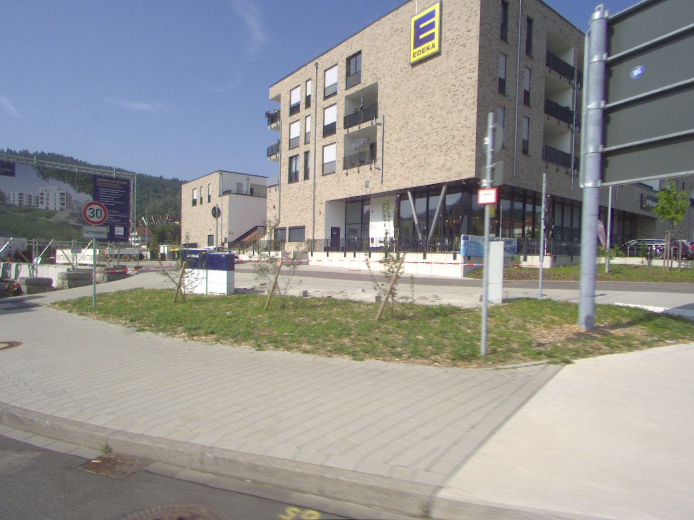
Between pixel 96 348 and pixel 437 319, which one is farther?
pixel 437 319

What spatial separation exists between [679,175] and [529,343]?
11.4 feet

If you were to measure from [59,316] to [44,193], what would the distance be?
1176 cm

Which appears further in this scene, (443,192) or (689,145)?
(443,192)

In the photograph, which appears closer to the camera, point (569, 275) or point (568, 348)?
point (568, 348)

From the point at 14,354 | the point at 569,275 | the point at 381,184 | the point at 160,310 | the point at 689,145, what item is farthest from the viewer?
the point at 381,184

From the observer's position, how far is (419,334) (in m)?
6.99

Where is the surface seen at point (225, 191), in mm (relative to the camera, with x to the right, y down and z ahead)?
(-15714, -8488, 55131)

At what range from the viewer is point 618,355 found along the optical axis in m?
6.51

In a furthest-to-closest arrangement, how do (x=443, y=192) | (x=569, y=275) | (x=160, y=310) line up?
(x=443, y=192), (x=569, y=275), (x=160, y=310)

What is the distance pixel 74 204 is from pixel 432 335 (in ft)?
62.5

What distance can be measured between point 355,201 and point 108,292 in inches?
973

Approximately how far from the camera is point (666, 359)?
6.33 m

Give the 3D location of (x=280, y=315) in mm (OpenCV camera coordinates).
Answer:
(-1343, 1094, 8631)

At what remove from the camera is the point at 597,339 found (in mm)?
7366

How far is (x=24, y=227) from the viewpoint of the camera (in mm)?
18055

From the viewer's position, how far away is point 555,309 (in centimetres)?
993

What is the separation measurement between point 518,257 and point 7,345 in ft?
76.3

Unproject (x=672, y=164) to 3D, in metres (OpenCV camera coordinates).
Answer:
(5.21, -1.47, 6.90)

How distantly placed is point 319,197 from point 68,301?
1032 inches

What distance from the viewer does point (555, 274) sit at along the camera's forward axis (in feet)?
68.4

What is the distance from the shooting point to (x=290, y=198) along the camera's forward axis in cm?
4084

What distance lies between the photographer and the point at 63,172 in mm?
19111
